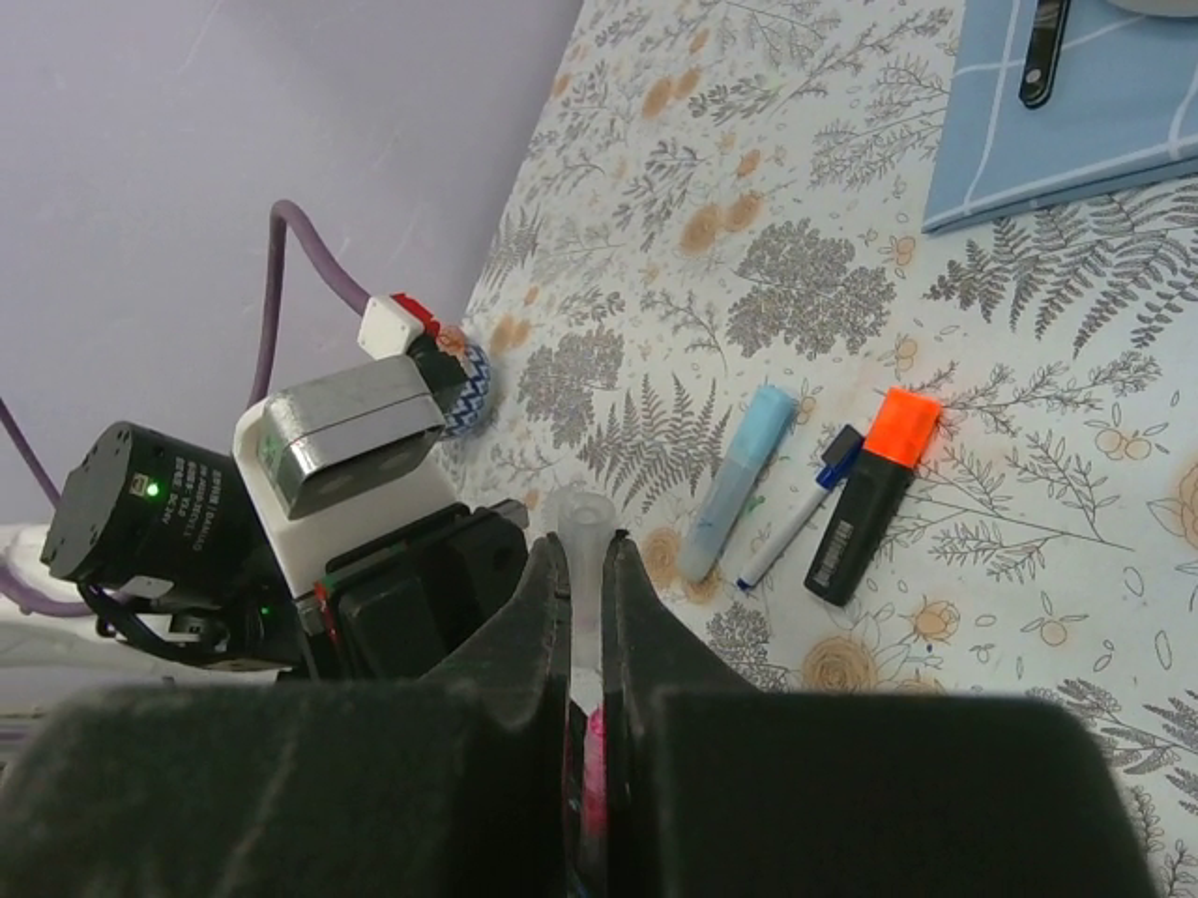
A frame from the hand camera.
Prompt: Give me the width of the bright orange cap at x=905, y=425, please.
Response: 2.5 cm

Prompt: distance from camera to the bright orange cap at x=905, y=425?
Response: It's roughly 33.5 cm from the lens.

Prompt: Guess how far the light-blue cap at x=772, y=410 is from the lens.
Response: Somewhere near 40.1 cm.

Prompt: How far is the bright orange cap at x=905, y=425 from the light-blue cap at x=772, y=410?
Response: My estimate is 8.1 cm.

